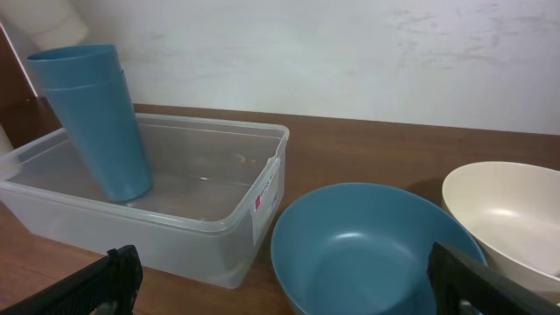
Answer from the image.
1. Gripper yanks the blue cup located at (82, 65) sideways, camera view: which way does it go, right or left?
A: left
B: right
B
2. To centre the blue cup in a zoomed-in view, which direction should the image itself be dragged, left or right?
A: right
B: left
A
